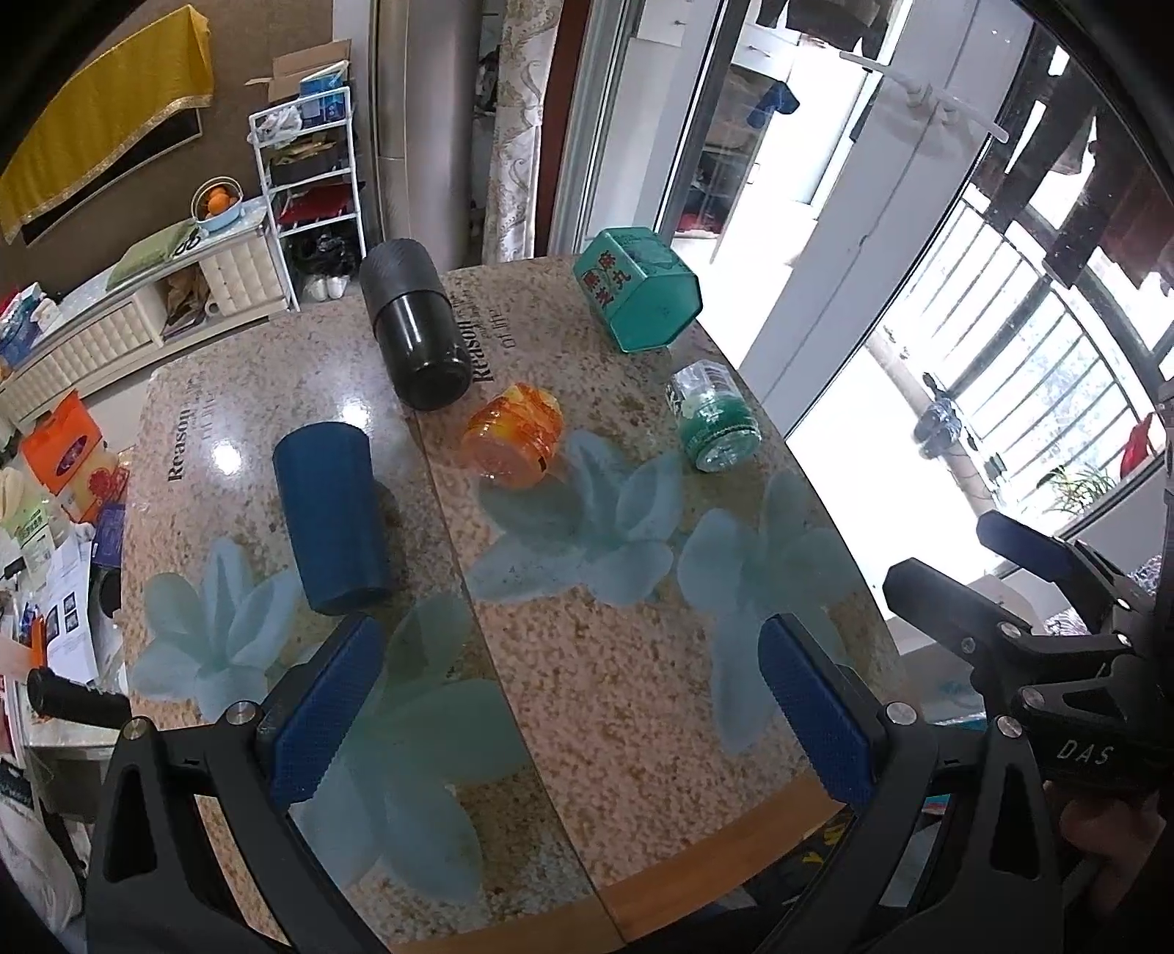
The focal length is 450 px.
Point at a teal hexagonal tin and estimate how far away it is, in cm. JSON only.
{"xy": [637, 288], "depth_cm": 36.3}
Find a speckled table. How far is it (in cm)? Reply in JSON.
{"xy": [601, 661], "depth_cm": 29.2}
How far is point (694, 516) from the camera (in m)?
0.358
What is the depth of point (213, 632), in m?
0.246
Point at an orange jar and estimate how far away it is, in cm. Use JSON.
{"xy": [513, 435], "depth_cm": 29.3}
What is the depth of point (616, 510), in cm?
35.0
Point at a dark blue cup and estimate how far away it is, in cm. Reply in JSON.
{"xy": [332, 514], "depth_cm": 24.8}
